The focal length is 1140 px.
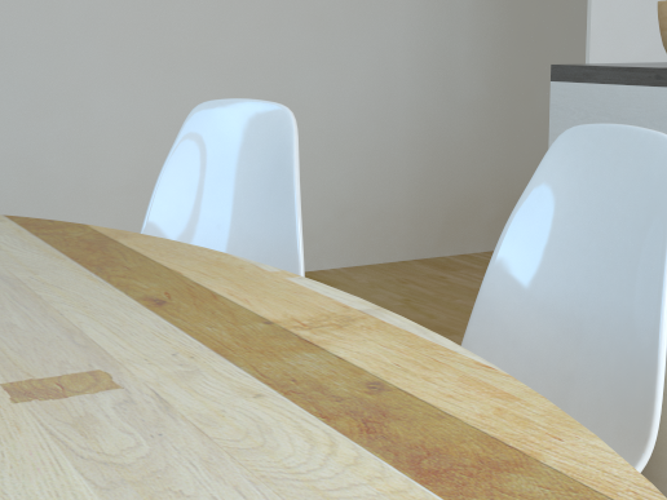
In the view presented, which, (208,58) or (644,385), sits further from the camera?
(208,58)

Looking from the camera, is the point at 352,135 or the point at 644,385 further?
the point at 352,135

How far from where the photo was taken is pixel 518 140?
17.9 ft

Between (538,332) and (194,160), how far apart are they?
3.05 ft

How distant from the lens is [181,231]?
90.4 inches

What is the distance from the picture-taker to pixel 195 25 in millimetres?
4653

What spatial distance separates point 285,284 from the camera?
4.52 feet

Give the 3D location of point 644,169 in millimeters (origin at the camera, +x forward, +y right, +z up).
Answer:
(1486, 405, 104)

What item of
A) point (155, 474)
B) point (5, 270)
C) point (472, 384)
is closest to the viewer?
point (155, 474)

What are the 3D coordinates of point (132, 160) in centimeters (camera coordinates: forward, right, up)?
(462, -81, 36)

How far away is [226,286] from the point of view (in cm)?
137

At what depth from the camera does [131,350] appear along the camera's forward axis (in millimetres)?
1093

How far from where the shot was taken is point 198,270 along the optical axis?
1468mm

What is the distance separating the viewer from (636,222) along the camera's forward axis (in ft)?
4.87

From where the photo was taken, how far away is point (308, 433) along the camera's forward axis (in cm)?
86

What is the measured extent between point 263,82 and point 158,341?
378cm

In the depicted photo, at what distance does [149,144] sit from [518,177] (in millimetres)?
1854

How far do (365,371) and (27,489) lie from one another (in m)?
0.35

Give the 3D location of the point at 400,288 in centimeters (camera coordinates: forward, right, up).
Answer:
(470, 27, -16)

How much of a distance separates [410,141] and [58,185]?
5.25ft

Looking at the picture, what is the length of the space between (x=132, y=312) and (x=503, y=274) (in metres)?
0.64

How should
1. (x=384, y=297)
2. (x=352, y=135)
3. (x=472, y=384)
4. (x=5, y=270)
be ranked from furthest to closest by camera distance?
(x=352, y=135)
(x=384, y=297)
(x=5, y=270)
(x=472, y=384)

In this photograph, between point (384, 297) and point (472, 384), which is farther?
point (384, 297)
